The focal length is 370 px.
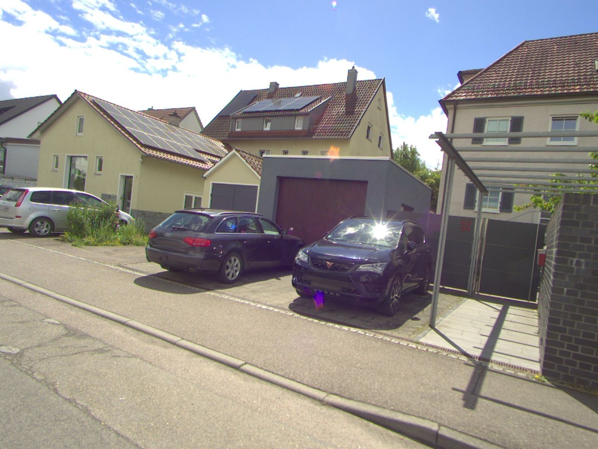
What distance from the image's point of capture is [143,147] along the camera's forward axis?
55.2 feet

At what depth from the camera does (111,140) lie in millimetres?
18122

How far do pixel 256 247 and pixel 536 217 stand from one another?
42.5ft

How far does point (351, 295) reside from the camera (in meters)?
5.61

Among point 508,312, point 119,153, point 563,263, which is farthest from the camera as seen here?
point 119,153

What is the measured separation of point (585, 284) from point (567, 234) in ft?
1.75

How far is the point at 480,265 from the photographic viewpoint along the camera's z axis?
9.33 metres

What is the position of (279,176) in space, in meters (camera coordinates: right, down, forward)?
(-0.63, -1.54, 12.29)

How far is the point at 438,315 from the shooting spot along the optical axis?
18.6 ft

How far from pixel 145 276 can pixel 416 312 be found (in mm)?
5328

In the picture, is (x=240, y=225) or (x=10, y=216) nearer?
(x=240, y=225)

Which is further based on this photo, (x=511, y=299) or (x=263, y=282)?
(x=511, y=299)

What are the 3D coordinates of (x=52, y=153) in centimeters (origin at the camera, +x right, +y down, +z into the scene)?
(-1357, -375, 2090)

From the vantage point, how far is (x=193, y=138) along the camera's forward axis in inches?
919

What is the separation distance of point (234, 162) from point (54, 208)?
6.04 meters

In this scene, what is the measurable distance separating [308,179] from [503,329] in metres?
7.45

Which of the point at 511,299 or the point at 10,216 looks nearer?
the point at 511,299

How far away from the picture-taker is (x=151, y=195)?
17.5 meters

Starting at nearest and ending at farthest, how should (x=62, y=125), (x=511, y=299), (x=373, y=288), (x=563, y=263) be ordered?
(x=563, y=263), (x=373, y=288), (x=511, y=299), (x=62, y=125)

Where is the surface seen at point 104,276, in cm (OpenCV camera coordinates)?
(-381, 99, 735)

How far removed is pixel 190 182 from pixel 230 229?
41.7 feet

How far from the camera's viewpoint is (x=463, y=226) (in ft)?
31.6

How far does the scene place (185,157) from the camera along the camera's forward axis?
62.4ft
